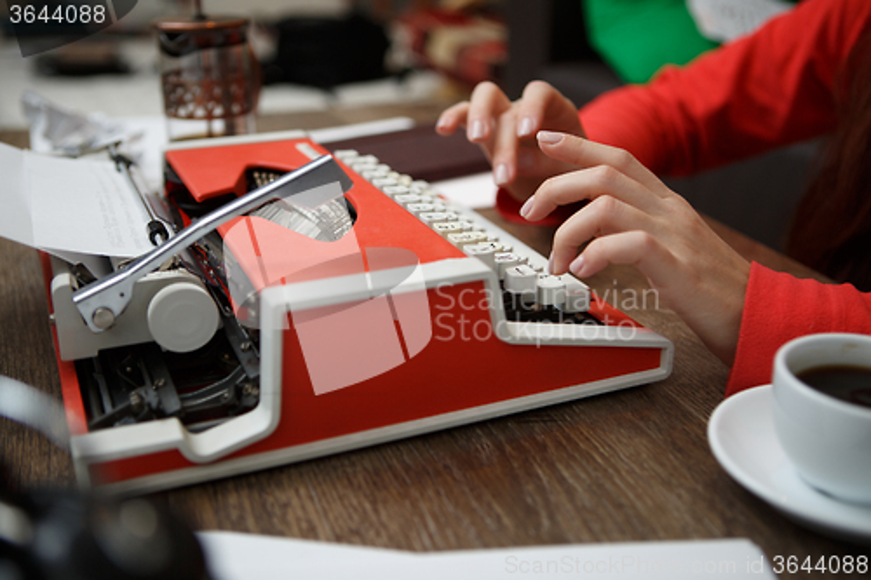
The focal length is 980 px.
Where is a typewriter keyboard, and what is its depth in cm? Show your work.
Location: (486, 248)
Opposite edges: (337, 150), (598, 321)
Apparent size = sqrt((598 - 337)^2 + (321 - 150)^2) = 312 px
Real size: about 17.0 cm
Distance from the camera = focal length * real size / apparent size = 980 * 17.0 / 312 = 53.4 cm
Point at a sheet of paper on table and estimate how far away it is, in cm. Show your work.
Location: (476, 563)
Opposite edges: (209, 558), (769, 563)
Apparent size = sqrt((769 - 209)^2 + (563 - 558)^2) = 560 px
Real size: about 23.8 cm
Distance from the camera = focal length * real size / apparent size = 980 * 23.8 / 560 = 41.6 cm
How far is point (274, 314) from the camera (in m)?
0.438
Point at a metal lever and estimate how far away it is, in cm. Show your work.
Location: (122, 281)
Opposite edges: (81, 309), (331, 159)
Apparent size = sqrt((331 - 81)^2 + (309 - 159)^2) = 292 px
Real size: about 14.0 cm
Distance from the camera = focal length * real size / apparent size = 980 * 14.0 / 292 = 47.0 cm
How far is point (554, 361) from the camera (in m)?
0.504
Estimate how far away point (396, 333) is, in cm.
46.6
